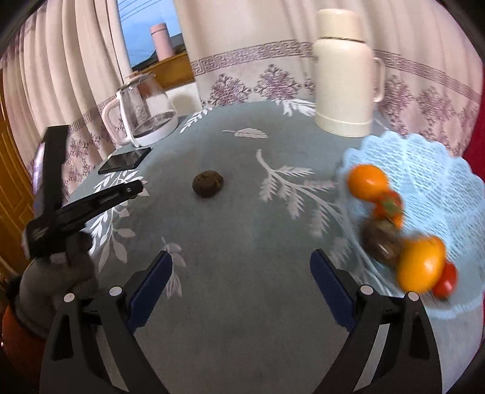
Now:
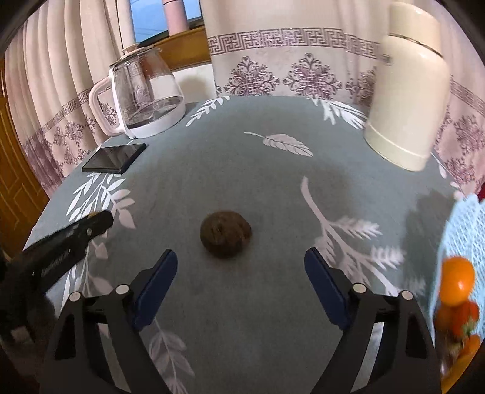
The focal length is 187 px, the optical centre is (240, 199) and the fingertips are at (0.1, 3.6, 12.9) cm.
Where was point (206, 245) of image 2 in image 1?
[195, 190]
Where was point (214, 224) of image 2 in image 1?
[199, 177]
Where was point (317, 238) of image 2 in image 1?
[265, 179]
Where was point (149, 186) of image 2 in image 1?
[157, 172]
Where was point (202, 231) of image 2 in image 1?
[193, 184]
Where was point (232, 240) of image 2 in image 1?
[211, 182]
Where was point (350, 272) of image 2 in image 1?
[287, 193]
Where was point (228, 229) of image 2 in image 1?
[208, 177]
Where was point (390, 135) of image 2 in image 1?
[331, 114]
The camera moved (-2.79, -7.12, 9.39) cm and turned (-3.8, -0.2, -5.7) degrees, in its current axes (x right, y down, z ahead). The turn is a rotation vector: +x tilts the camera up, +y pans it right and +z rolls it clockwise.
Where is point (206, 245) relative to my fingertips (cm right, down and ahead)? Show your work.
Match in image 1: (195, 190)
Lens distortion: small
Without the rotation = (195, 190) rotated by (3.8, 0.2, 5.7) degrees = (197, 173)
Shift in y = 173 - 245 = -72 px
Pixels from centre = 173 - 199 = -26 px
Depth = (focal length * move down - pixels from centre * move ahead) / shift = (187 * (-7.12) - (-26) * 9.39) / (-72) = (-1331.44 - (-244.14)) / (-72) = -1087.3 / (-72) = 15.1 cm
Right of the camera = (x - centre x) * depth / focal length = (206 - 240) * 15.1 / 187 = -2.7 cm
Down from the camera = (y - centre y) * depth / focal length = (245 - 199) * 15.1 / 187 = 3.7 cm
From the fingertips = (right, down, depth) - fingertips = (-2.7, 3.7, 15.1) - (0.1, 3.6, 12.9) = (-2.8, 0.1, 2.2) cm
Would closing now pinch that exact spot? no
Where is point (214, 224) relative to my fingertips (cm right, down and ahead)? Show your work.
Match in image 1: (199, 177)
Lens distortion: small
Without the rotation = (199, 177) rotated by (3.8, 0.2, 5.7) degrees = (202, 160)
Shift in y = 160 - 224 = -64 px
Pixels from centre = 160 - 199 = -39 px
Depth = (focal length * move down - pixels from centre * move ahead) / shift = (187 * (-7.12) - (-39) * 9.39) / (-64) = (-1331.44 - (-366.21)) / (-64) = -965.23 / (-64) = 15.1 cm
Right of the camera = (x - centre x) * depth / focal length = (214 - 240) * 15.1 / 187 = -2.1 cm
Down from the camera = (y - centre y) * depth / focal length = (224 - 199) * 15.1 / 187 = 2.0 cm
From the fingertips = (right, down, depth) - fingertips = (-2.1, 2.0, 15.1) - (0.1, 3.6, 12.9) = (-2.2, -1.6, 2.2) cm
Would closing now pinch that exact spot? no
